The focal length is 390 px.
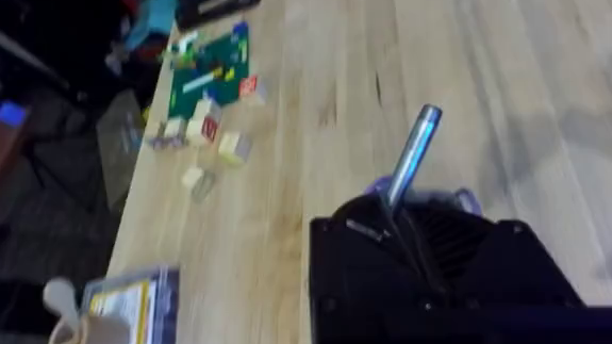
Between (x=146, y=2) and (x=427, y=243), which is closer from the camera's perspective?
(x=427, y=243)

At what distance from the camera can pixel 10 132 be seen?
3.786 feet

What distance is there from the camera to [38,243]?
7.400 ft

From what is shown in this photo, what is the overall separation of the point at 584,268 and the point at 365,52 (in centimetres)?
36.2

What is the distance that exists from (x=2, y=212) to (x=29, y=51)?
1.159m

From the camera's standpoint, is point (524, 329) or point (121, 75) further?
point (121, 75)

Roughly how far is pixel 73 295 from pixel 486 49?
0.540 m

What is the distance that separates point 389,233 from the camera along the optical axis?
0.504ft

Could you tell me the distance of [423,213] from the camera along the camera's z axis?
16.5 centimetres

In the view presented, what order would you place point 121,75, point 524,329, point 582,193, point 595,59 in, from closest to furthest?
point 524,329, point 582,193, point 595,59, point 121,75

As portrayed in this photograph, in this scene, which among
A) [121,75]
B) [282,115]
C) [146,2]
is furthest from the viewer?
[121,75]

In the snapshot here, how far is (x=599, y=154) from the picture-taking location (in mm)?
362

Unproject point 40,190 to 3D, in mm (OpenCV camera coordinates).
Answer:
(-1716, 117, 2499)

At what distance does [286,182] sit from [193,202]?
15.1 centimetres

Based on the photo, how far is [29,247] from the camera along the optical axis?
2.274 m

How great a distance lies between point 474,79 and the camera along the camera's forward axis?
1.486 feet

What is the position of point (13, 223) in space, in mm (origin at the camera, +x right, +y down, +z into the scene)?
(-1866, 326, 2459)

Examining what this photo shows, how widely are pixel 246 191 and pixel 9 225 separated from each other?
2.684 metres

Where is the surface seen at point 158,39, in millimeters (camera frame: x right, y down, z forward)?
(-830, -740, 2170)

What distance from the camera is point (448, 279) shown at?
13.5cm

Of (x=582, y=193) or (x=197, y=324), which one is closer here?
(x=582, y=193)

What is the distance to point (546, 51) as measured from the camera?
16.93 inches

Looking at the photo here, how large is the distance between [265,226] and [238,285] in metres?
0.077
